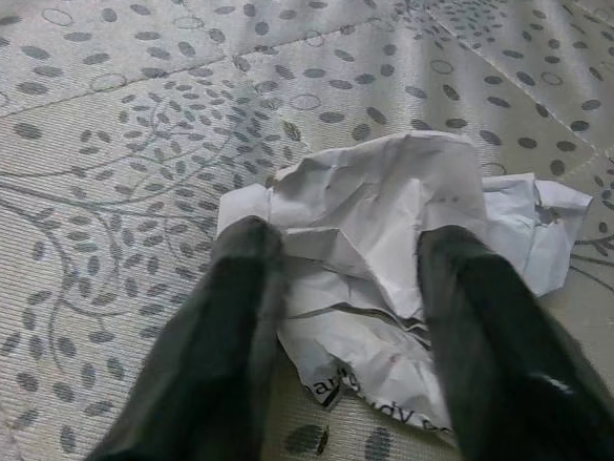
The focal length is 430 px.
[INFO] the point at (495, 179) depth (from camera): 12.2cm.
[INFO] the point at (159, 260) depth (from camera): 10.5cm.
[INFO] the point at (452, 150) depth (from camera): 11.4cm.
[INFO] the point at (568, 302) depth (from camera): 11.5cm.
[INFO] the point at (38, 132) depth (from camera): 12.0cm.
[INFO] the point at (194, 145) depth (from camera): 12.6cm.
